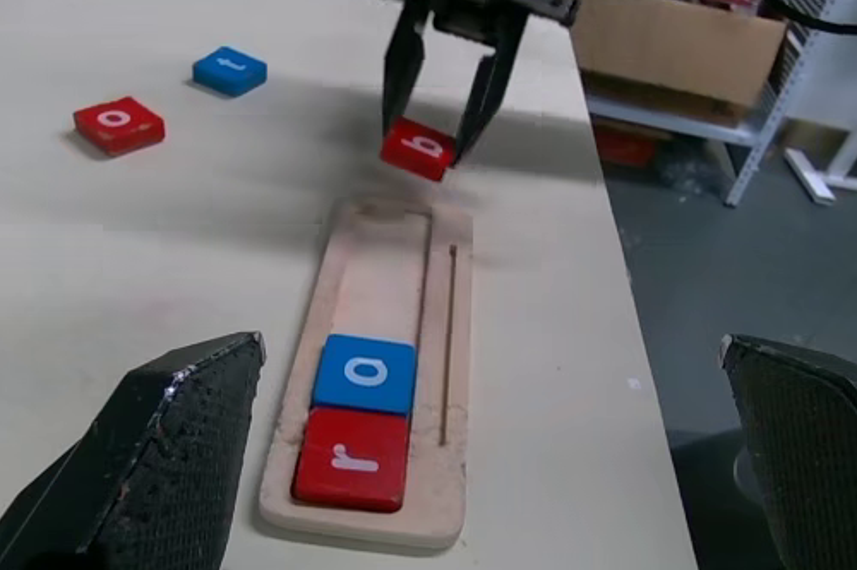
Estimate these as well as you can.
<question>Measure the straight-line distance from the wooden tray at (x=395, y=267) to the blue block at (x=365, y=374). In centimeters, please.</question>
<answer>approx. 7.0 cm</answer>
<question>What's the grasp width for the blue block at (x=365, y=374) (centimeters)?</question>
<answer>approx. 3.3 cm</answer>
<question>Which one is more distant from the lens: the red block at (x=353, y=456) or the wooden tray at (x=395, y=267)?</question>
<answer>the wooden tray</answer>
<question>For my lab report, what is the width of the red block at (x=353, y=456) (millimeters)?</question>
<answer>approx. 32 mm</answer>
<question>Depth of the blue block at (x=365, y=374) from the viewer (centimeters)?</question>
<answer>approx. 23.7 cm</answer>
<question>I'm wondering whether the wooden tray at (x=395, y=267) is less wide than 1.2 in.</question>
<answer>no</answer>
